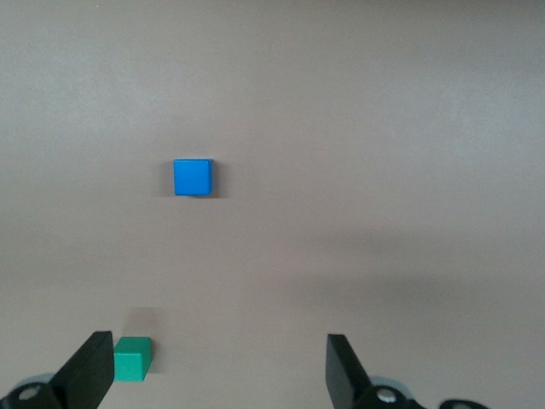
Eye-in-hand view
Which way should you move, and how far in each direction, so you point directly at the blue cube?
0.063 metres left, 0.065 metres up
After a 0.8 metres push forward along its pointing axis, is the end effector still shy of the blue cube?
no
